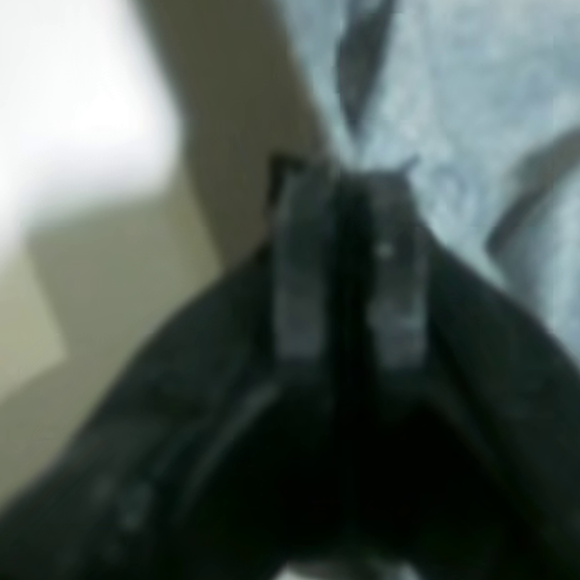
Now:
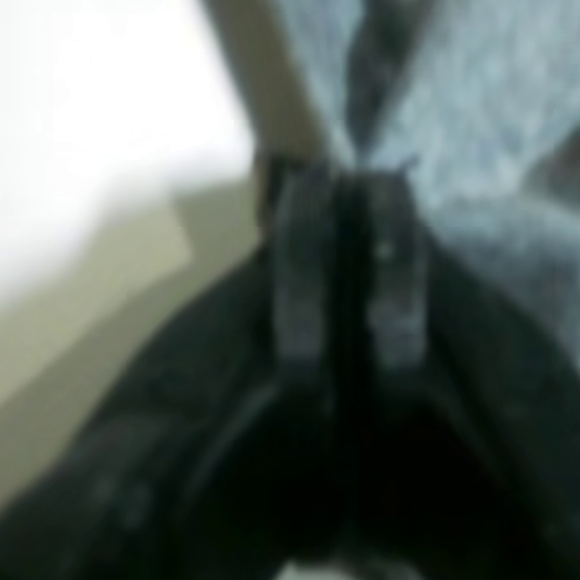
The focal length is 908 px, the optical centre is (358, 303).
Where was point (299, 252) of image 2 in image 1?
on the gripper
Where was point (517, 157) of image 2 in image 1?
hidden
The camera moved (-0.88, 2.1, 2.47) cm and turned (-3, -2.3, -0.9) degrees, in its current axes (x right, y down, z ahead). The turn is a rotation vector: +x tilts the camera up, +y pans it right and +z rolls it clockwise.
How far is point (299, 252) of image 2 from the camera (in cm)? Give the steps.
Same point in image 1: it moves with the camera, so can't triangulate
Depth by eye ≈ 9.4 cm
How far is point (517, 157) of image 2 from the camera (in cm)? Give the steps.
Same point in image 1: hidden, so can't triangulate
Depth by eye ≈ 12.9 cm
